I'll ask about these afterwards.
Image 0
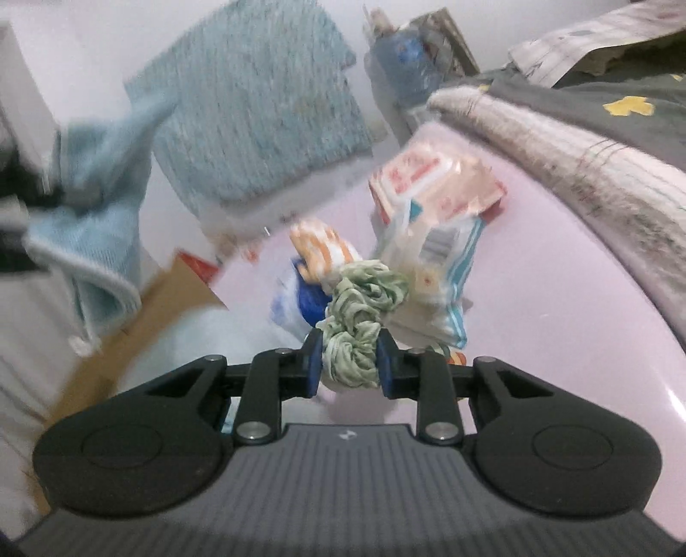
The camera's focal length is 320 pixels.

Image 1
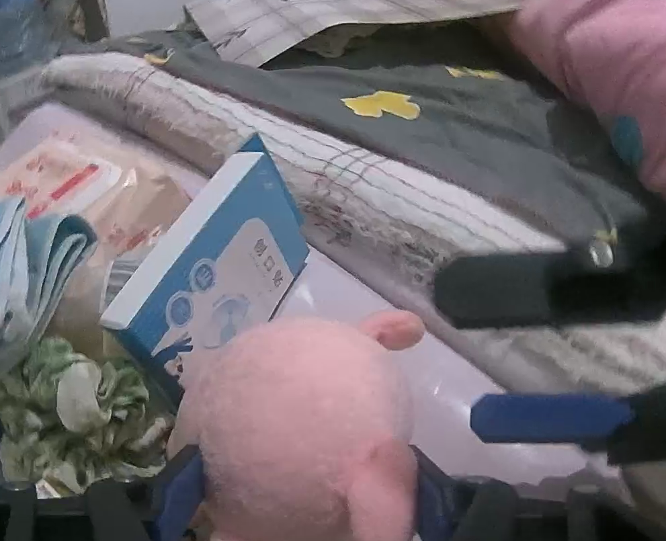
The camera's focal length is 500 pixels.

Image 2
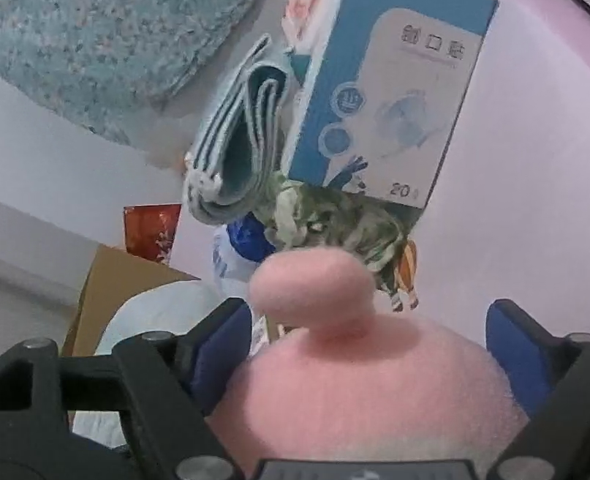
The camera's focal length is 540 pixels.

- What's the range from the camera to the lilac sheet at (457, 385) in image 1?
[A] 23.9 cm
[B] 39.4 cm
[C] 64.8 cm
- A
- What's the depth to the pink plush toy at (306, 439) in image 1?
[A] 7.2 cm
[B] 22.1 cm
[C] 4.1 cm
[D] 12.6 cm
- D
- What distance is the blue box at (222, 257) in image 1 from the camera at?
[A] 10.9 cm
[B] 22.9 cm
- B
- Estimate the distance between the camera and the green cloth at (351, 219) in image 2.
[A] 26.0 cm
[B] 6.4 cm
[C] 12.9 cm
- A
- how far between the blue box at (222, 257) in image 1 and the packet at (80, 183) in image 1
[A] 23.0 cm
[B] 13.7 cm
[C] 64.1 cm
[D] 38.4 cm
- B
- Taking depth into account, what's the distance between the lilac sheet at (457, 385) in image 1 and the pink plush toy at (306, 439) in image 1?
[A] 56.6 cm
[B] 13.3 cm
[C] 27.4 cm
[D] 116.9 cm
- B
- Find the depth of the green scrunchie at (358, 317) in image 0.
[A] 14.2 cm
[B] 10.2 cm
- A
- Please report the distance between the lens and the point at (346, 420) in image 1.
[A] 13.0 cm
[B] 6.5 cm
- A
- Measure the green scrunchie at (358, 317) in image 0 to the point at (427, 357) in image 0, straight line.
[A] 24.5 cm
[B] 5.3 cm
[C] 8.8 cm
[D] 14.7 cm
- B
